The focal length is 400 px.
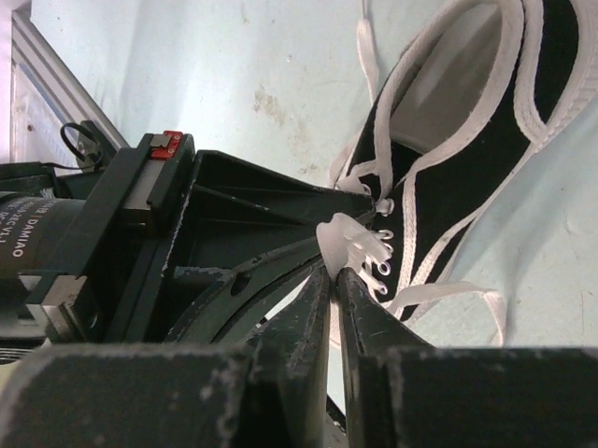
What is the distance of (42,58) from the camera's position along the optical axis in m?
0.542

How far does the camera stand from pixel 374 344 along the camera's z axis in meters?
0.076

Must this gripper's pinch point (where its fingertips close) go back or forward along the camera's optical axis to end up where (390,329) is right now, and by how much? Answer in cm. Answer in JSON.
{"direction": "back", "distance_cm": 6.4}

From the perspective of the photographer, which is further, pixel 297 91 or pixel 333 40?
pixel 297 91

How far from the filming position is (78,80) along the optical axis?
1.645 ft

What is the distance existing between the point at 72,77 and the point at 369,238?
0.486m

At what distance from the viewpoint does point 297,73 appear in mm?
289

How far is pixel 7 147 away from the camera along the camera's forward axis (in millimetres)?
721

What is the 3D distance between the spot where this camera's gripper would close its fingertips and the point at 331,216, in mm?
38

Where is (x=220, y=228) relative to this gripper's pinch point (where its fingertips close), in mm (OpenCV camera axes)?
(-44, -16, 16)

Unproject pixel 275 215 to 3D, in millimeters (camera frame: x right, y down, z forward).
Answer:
(-9, -4, 167)

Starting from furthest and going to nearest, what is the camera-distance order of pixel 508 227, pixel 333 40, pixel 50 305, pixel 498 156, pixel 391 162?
1. pixel 333 40
2. pixel 508 227
3. pixel 391 162
4. pixel 498 156
5. pixel 50 305

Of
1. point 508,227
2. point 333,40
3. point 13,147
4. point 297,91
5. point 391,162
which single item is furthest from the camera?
point 13,147

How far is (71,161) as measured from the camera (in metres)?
0.561

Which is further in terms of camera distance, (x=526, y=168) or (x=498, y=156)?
(x=526, y=168)

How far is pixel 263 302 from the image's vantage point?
156 millimetres

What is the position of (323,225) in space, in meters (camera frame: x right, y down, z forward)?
(0.010, 0.001, 0.164)

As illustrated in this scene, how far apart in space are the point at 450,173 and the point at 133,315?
13.2 cm

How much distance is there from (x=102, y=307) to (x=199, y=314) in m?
0.025

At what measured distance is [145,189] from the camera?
14.0 centimetres

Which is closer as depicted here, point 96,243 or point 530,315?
point 96,243

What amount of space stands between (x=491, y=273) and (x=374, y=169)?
0.347ft

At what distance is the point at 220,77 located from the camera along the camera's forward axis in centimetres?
34.1

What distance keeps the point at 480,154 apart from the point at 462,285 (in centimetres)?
10.5

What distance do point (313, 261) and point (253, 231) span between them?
0.027m

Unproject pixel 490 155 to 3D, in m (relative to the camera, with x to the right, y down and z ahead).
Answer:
(0.079, -0.028, 0.159)

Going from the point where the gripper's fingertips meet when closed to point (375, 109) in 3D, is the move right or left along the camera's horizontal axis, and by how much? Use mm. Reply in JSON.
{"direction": "right", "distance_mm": 23}
